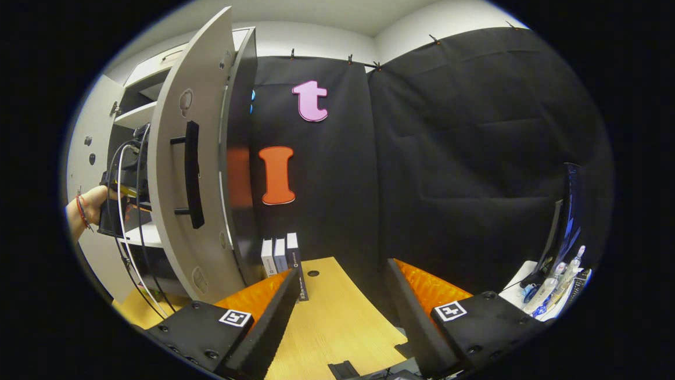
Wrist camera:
> What's the z-distance of the black handle located at x=191, y=175 from the camera, in cm? Return JSON.
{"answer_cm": 17.0}
> Looking at this photo, is the spot at pixel x=195, y=257 or the spot at pixel x=474, y=88 farther from where the picture was taken? Return JSON.
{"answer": "spot at pixel x=474, y=88"}
> Any idea how far the black handle located at x=191, y=175 is from the spot at pixel x=241, y=198, in cm? Return JSON.
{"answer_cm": 37.5}
> Depth to the spot at pixel x=309, y=106, please. In cm, please. Return JSON.
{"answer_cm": 94.0}
> Which is closer to the camera if you compare the spot at pixel x=473, y=123 and the spot at pixel x=381, y=214? Return JSON.
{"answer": "spot at pixel x=473, y=123"}
> What distance is the spot at pixel x=277, y=58 from the camera at, in cm? Return JSON.
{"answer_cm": 84.2}
> Let me know the depth of the spot at pixel x=241, y=198. In cm, please. Return JSON.
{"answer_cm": 52.0}
